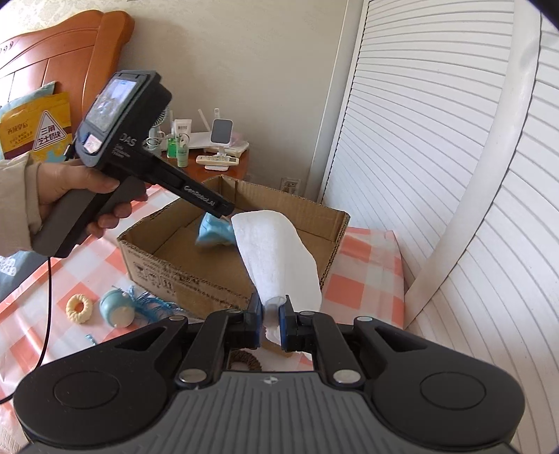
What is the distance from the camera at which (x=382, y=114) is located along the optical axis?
622 mm

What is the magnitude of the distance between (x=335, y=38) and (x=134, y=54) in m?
0.781

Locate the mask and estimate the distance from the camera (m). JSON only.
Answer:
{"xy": [213, 234], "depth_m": 0.370}

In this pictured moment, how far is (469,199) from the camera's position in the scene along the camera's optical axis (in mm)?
283

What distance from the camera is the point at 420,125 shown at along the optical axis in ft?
1.495

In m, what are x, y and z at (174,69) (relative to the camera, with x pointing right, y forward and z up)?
(-0.400, 0.820, 0.618)

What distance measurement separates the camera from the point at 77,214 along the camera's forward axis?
0.173 m

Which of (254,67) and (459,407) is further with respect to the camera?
(254,67)

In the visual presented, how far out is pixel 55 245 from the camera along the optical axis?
16.9 cm

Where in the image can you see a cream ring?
(79,308)

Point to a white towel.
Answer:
(276, 252)

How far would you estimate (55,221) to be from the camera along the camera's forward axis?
0.162m

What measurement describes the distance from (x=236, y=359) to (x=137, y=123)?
251 millimetres

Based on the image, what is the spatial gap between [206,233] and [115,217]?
16.4 centimetres

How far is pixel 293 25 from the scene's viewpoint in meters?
0.762

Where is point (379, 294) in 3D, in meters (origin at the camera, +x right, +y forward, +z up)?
(0.160, 0.386, -0.105)

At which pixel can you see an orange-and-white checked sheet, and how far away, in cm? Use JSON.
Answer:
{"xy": [356, 287], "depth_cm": 39.3}

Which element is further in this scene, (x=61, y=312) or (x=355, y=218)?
(x=355, y=218)

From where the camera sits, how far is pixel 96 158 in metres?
0.146

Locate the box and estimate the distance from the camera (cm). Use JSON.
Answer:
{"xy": [174, 269], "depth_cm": 26.6}

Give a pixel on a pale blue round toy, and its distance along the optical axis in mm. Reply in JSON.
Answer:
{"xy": [116, 308], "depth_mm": 250}

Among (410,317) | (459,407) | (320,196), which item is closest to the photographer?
(459,407)

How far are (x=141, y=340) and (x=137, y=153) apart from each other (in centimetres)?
15.6
